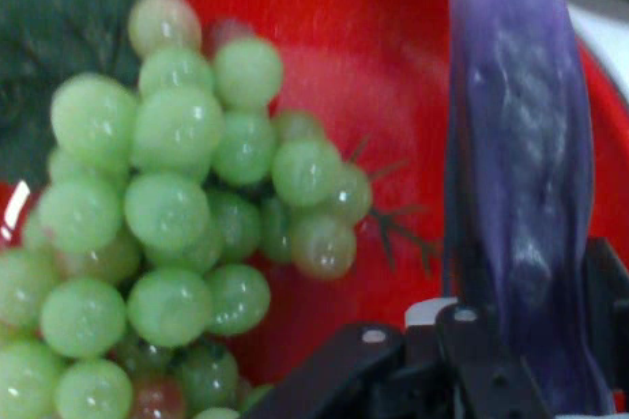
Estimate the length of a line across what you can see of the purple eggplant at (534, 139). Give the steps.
Physical span ≈ 3.5 cm
Opposite edges: (448, 147), (591, 135)
Apparent span = √((591 − 448)² + (147 − 135)²) = 144 px
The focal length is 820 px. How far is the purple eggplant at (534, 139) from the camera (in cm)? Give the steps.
Depth = focal length × physical span / apparent span = 820 × 3.5 / 144 = 19.9 cm
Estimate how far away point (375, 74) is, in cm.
27.3
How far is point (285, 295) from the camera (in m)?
0.267
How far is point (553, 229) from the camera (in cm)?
18.3
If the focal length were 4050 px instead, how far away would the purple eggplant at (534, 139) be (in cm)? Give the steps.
Depth = focal length × physical span / apparent span = 4050 × 3.5 / 144 = 98.4 cm
